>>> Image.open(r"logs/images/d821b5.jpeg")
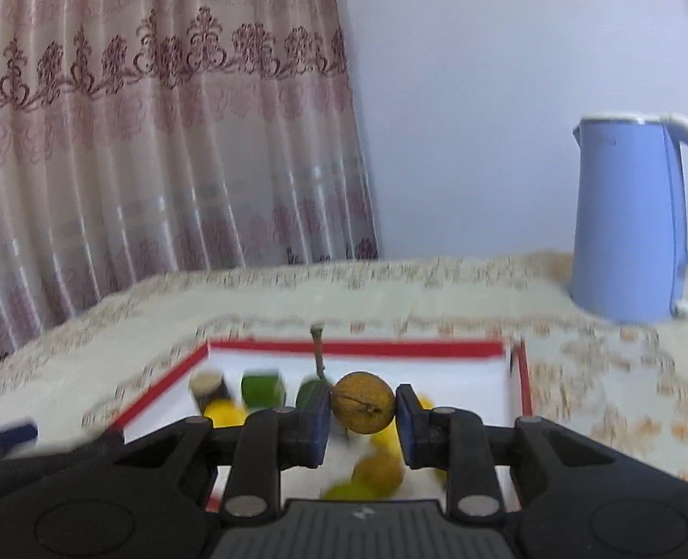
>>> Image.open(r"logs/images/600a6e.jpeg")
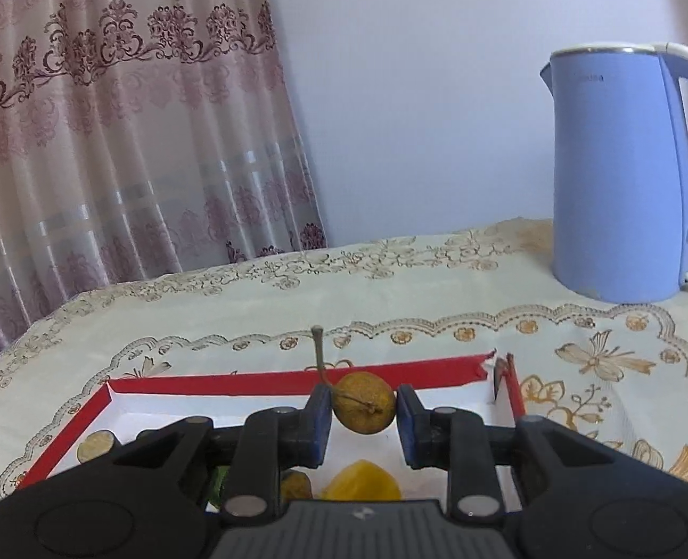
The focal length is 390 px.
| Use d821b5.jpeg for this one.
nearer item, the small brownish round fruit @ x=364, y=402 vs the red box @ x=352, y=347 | small brownish round fruit |
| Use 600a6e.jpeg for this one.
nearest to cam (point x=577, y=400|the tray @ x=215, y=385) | point x=577, y=400 |
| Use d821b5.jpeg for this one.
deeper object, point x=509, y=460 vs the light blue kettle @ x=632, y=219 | light blue kettle @ x=632, y=219 |
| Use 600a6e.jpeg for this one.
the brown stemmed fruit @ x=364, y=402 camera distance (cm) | 13 |
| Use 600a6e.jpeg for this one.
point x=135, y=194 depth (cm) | 95 |
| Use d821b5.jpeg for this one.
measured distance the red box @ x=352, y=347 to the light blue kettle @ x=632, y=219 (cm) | 33 |
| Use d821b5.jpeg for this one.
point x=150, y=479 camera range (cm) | 6 |
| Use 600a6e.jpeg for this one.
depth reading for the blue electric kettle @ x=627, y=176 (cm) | 27 |
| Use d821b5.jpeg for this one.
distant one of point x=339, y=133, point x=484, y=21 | point x=339, y=133 |
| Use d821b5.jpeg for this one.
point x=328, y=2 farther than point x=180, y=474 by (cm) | 117 |
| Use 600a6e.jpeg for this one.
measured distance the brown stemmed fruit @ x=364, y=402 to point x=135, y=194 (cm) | 104 |
